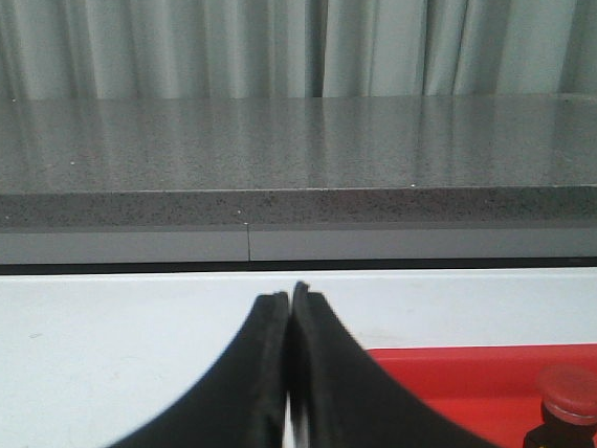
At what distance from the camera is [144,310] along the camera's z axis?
505 mm

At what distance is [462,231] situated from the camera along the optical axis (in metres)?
0.57

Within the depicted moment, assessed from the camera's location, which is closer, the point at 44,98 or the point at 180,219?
the point at 180,219

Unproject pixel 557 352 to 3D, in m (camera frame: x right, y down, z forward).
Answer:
(0.190, 0.094, 0.387)

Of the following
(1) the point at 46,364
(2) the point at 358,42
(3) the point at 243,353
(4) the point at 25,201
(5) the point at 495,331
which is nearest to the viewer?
(3) the point at 243,353

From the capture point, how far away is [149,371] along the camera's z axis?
16.58 inches

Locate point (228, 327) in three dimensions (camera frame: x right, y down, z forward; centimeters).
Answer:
(-6.4, 9.5, 47.6)

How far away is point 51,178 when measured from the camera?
22.88 inches

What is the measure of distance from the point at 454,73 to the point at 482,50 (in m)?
0.07

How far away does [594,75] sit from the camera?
1.16 metres

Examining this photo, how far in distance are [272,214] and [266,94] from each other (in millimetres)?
671

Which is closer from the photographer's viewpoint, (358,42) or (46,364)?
(46,364)

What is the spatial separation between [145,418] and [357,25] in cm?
93.7

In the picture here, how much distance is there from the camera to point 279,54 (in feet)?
3.65

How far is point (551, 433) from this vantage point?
288 mm

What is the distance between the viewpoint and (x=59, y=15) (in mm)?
1088

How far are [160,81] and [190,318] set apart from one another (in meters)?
0.77

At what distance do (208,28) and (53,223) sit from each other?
26.99 inches

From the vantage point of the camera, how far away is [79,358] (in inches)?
17.22

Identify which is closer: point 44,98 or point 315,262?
point 315,262

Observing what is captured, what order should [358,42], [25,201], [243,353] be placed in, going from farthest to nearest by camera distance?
[358,42] → [25,201] → [243,353]

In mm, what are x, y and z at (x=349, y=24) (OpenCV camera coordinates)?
(107, -419, 1073)

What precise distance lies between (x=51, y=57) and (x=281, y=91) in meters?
0.50
